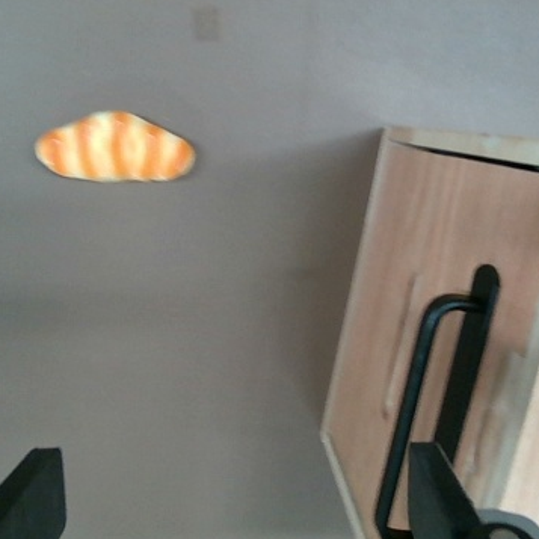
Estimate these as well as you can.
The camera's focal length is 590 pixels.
Q: Side of the top drawer at <440, 307> with respect to the end effector: left or right? Tell me briefly.
A: Right!
